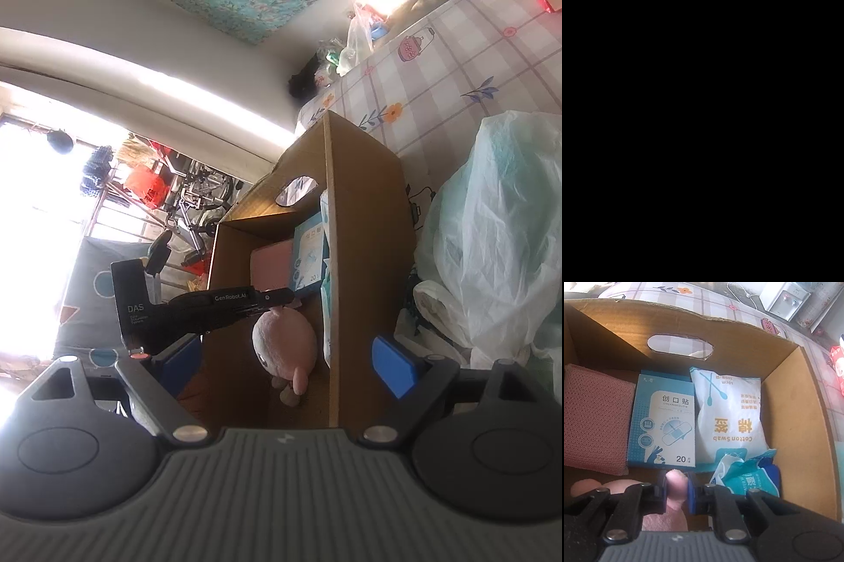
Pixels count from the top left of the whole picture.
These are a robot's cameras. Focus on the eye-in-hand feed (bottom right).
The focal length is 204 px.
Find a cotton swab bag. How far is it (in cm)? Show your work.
Pixel: (729, 417)
Opposite edges: (697, 416), (760, 412)
Size in the image = sqrt((760 - 697)^2 + (416 - 412)^2) = 63 px
True size ≈ 7.4 cm
Distance = focal length * true size / size in the image = 204 * 7.4 / 63 = 24.0 cm
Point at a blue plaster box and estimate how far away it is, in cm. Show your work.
Pixel: (664, 422)
Opposite edges: (631, 418), (695, 422)
Size in the image = sqrt((695 - 631)^2 + (422 - 418)^2) = 64 px
True size ≈ 7.1 cm
Distance = focal length * true size / size in the image = 204 * 7.1 / 64 = 22.6 cm
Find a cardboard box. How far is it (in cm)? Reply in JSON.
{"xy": [796, 417], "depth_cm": 20.3}
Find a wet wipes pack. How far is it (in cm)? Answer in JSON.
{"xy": [750, 476], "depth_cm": 19.9}
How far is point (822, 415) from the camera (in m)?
0.166
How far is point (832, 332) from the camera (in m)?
1.429
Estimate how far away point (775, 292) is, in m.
1.163
